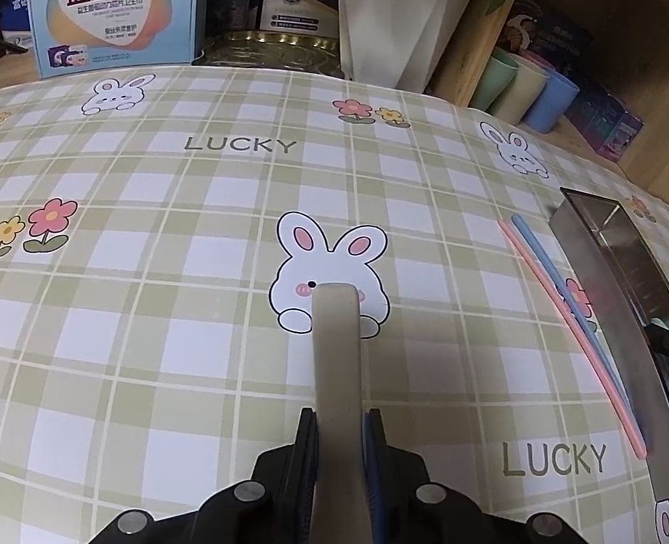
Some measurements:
distance the gold tin at (273, 45) and the beige spoon at (337, 379)
(Unit: metres) Number only.
0.595

distance the tray at (622, 304) and the white flower pot at (392, 17)
(Unit: metres) Number only.
0.377

distance point (605, 107) and point (410, 352)
(Unit: metres) Number only.
0.691

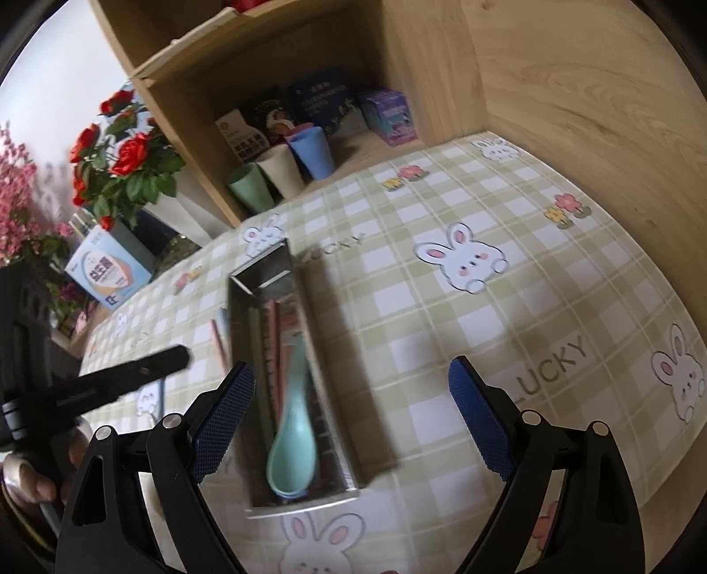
distance the teal spoon at (293, 455) and the long metal tray at (343, 459)
(Unit: metres) Number only.
0.052

distance point (198, 237) and point (261, 102)
(Unit: metres) Number only.
0.343

distance point (486, 182) and point (490, 256)
(Unit: metres) Number only.
0.148

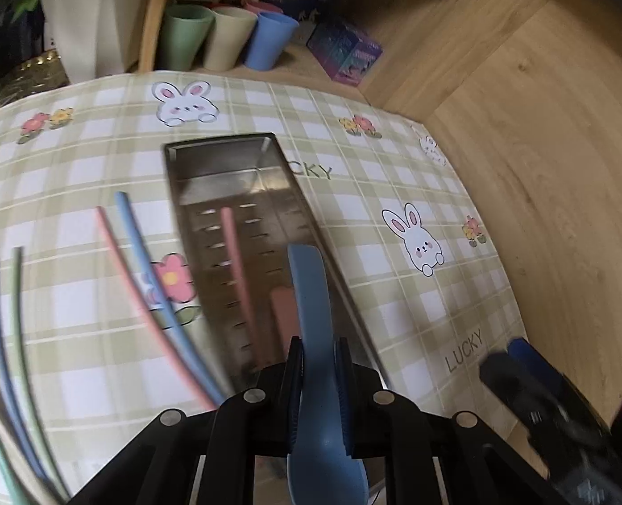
distance point (280, 484) and the blue spoon at (315, 356)
(Unit: metres) Number only.
0.120

distance point (438, 255) and the blue chopstick at (159, 284)
(Unit: metres) Number only.
0.308

distance point (296, 190) and point (402, 126)
(Unit: metres) Number only.
0.374

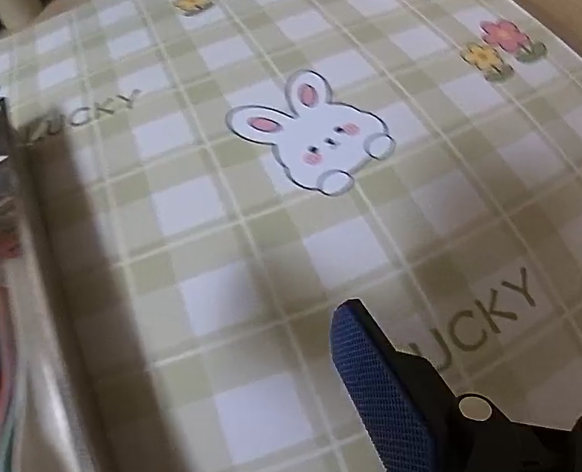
distance point (385, 168) and the tray at (51, 296)
(Unit: metres) Number only.
0.188

distance point (439, 194) and point (498, 17)
(Unit: metres) Number only.
0.190

distance point (22, 148) and point (240, 133)
(Unit: metres) Number only.
0.160

